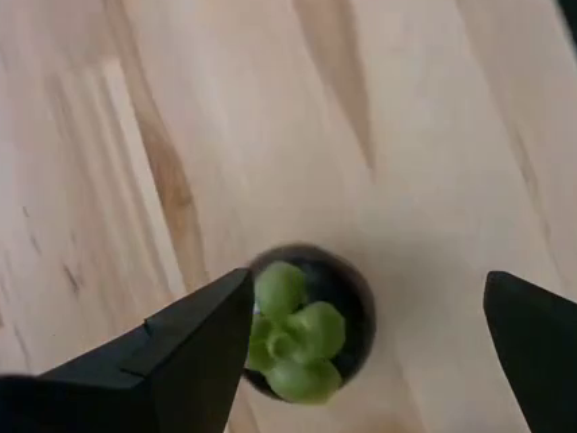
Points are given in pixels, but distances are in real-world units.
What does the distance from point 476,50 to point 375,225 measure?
0.108 metres

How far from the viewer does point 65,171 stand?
229 millimetres

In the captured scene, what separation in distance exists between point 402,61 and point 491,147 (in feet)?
0.212

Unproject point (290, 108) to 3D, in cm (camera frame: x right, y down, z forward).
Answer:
(0.2, -5.5, 22.5)

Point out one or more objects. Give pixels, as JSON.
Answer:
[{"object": "dark green fruit", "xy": [302, 325]}]

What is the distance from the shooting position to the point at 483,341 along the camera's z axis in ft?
0.672

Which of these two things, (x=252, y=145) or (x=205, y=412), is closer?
(x=205, y=412)

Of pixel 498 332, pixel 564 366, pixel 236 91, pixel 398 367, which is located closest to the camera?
pixel 564 366

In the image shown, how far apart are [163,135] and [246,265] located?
0.078 m

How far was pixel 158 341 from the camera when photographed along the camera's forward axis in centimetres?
7.0

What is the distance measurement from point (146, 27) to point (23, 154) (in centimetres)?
8.9

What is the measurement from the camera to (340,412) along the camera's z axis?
207 millimetres

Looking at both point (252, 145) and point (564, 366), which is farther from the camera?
point (252, 145)

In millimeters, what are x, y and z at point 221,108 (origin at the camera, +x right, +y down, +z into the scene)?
(-33, -55, 227)

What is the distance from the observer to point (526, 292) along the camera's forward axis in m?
0.085

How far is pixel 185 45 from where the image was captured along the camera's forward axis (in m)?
0.232

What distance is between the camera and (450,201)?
21.3cm

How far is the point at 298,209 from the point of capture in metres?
0.219
